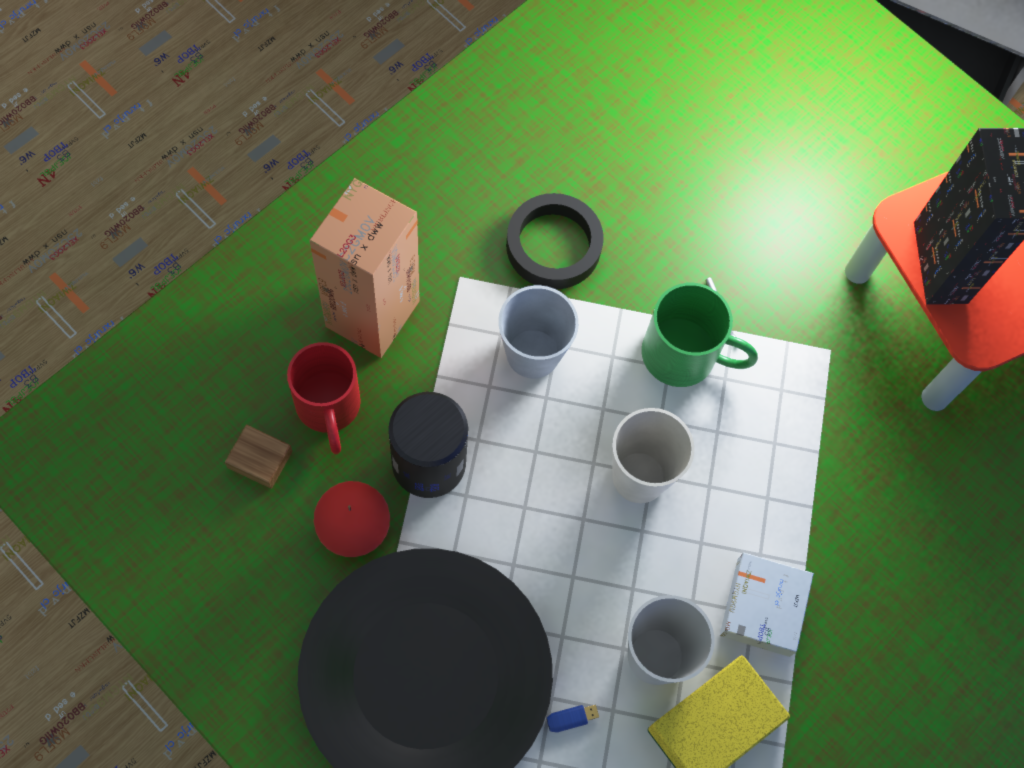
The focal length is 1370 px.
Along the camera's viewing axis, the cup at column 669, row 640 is 1.32 m out.
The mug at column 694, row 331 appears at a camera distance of 1.43 m.
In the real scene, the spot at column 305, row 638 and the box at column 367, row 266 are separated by 0.35 m, point to point.
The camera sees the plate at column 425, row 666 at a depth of 1.29 m.
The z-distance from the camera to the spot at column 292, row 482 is 1.36 m.
